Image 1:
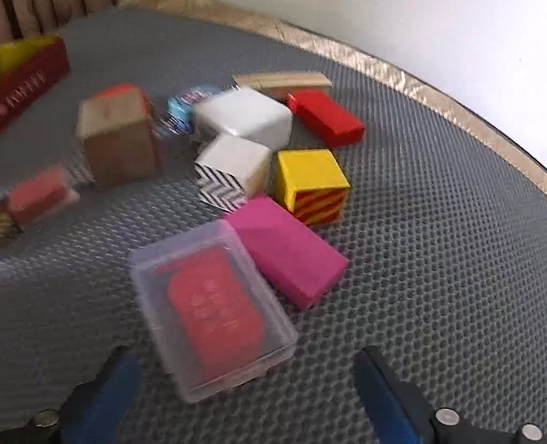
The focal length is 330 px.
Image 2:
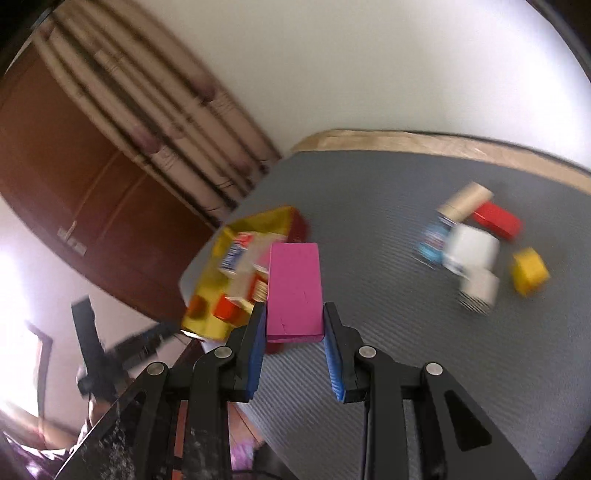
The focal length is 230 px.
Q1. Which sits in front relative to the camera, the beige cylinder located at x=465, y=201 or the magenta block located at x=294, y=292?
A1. It looks like the magenta block is nearer.

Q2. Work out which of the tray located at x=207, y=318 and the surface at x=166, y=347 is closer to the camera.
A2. The tray located at x=207, y=318 is closest.

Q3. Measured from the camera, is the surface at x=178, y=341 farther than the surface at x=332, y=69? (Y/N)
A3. Y

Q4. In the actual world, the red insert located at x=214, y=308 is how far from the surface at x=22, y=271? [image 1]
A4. They're about 12.9 cm apart.

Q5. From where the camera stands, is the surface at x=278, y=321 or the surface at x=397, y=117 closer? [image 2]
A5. Looks like the surface at x=278, y=321.

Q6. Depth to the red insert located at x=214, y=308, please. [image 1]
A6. Its depth is about 13.4 cm.

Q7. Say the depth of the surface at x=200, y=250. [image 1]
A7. Approximately 14.7 cm.

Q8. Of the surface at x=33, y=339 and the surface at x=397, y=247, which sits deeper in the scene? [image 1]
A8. That would be the surface at x=397, y=247.

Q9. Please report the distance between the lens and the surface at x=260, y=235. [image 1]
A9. It's about 16.0 cm away.

